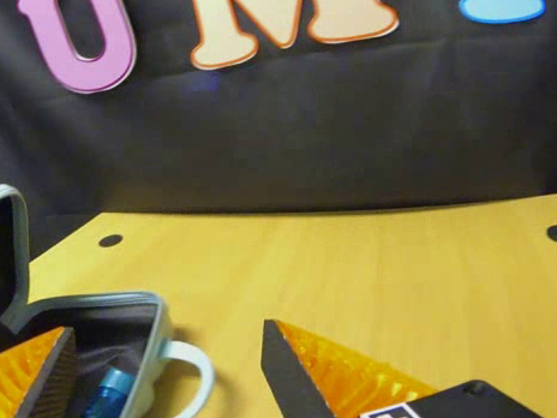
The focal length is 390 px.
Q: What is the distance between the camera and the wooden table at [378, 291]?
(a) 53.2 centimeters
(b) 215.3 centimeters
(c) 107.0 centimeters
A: (a)
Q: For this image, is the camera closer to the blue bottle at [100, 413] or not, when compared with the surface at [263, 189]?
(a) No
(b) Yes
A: (b)
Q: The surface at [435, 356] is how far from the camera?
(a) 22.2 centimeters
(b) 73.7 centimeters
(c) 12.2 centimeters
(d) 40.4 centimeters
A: (d)
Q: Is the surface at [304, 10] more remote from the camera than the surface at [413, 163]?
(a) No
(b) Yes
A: (a)
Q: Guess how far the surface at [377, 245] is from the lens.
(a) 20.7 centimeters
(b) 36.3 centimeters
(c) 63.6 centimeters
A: (c)
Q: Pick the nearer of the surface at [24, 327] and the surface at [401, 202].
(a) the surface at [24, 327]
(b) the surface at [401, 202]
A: (a)
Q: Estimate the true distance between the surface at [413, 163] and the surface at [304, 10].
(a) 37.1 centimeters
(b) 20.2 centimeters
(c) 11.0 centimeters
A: (a)
